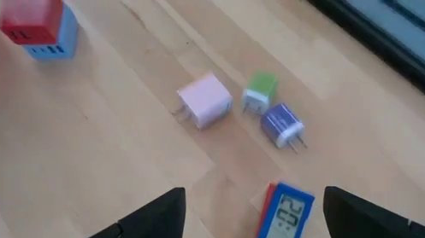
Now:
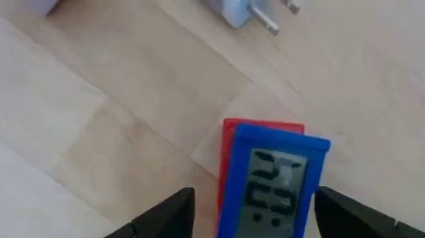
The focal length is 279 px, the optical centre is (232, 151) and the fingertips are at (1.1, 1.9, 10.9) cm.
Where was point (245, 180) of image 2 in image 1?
[277, 206]
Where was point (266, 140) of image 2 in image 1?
[289, 191]
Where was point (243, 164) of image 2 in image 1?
[277, 199]
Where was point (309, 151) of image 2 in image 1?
[305, 201]
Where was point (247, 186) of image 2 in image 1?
[278, 209]
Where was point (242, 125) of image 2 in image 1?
[280, 183]
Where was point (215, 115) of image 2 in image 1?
[264, 184]
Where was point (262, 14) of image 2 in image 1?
[292, 145]
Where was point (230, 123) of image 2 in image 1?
[272, 186]
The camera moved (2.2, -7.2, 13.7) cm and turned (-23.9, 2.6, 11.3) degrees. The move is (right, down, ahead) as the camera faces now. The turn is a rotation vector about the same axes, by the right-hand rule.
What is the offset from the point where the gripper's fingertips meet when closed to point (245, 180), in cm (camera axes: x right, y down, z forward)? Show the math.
Match in image 1: (277, 206)
Lens distortion: small
Without the rotation = (277, 206) rotated by (23.9, -2.6, -11.3) degrees = (263, 80)
Parallax in y = 80 − 180 = -100 px
Pixels from centre = 80 − 151 = -71 px
Depth = (focal length × move down − pixels from centre × move ahead) / parallax = (279 × (-7.2) − (-71) × 13.7) / (-100) = (-2008.8 − (-972.7)) / (-100) = -1036.1 / (-100) = 10.4 cm
Right of the camera = (x − centre x) × depth / focal length = (245 − 232) × 10.4 / 279 = 0.5 cm
Down from the camera = (y − centre y) × depth / focal length = (180 − 151) × 10.4 / 279 = 1.1 cm
Offset = (right, down, depth) − fingertips = (0.5, 1.1, 10.4) − (1.1, 1.9, 10.9) = (-0.6, -0.8, -0.5) cm
If I closed now, would that point be between the fingertips? yes
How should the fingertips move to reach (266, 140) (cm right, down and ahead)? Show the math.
Match in image 1: (289, 191)
Lens distortion: small
Without the rotation = (289, 191) rotated by (23.9, -2.6, -11.3) degrees = (273, 62)
Parallax in y = 62 − 140 = -78 px
Pixels from centre = 62 − 151 = -89 px
Depth = (focal length × move down − pixels from centre × move ahead) / parallax = (279 × (-7.2) − (-89) × 13.7) / (-78) = (-2008.8 − (-1219.3)) / (-78) = -789.5 / (-78) = 10.1 cm
Right of the camera = (x − centre x) × depth / focal length = (266 − 232) × 10.1 / 279 = 1.2 cm
Down from the camera = (y − centre y) × depth / focal length = (140 − 151) × 10.1 / 279 = -0.4 cm
Offset = (right, down, depth) − fingertips = (1.2, -0.4, 10.1) − (1.1, 1.9, 10.9) = (0.1, -2.3, -0.8) cm
If I closed now, would that point be between the fingertips? no
